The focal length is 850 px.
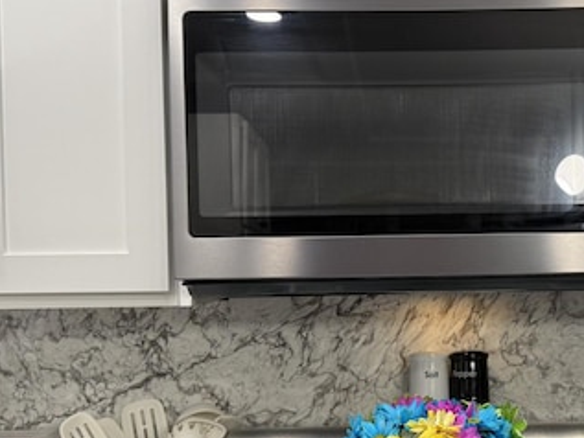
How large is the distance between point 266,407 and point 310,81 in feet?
2.10

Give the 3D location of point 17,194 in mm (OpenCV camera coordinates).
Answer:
(-388, -33, 1292)

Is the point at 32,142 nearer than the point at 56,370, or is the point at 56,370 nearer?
the point at 32,142

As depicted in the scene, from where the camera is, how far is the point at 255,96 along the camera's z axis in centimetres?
122

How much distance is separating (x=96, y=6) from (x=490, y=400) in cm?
91

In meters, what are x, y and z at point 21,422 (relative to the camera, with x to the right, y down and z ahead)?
(-0.49, 0.37, 1.60)

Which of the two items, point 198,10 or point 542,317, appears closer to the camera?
point 198,10

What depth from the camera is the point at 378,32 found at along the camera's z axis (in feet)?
3.97

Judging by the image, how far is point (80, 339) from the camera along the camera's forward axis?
161 cm

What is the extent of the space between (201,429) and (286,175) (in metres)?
0.52

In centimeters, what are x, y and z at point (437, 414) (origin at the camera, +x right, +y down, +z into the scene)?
(19, 25, 106)

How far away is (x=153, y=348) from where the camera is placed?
62.6 inches

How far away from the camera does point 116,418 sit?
1580mm

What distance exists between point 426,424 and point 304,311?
538 millimetres

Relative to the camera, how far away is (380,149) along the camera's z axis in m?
1.19

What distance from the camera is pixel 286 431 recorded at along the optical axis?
4.72ft

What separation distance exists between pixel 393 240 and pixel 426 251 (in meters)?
0.05

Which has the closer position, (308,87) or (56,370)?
(308,87)

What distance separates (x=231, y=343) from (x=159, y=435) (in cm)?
21

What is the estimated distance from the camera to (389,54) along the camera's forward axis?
47.4 inches

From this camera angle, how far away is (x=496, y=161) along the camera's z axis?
1166 millimetres
